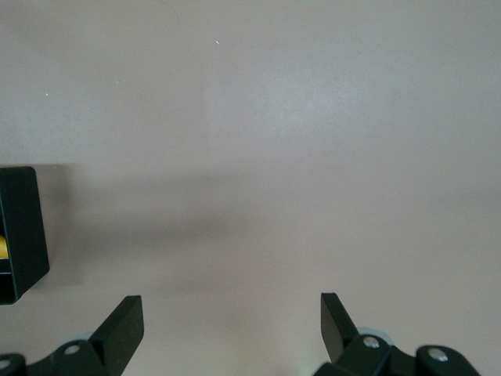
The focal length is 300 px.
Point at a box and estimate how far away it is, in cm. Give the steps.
Position in the image: (19, 227)
Edges: (25, 166), (25, 292)
Size in the image = 292 - 166 = 126 px
True size ≈ 22.8 cm
Depth = focal length * true size / size in the image = 300 * 22.8 / 126 = 54.3 cm
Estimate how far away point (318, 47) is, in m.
0.55
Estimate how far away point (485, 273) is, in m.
0.62
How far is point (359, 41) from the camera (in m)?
0.55
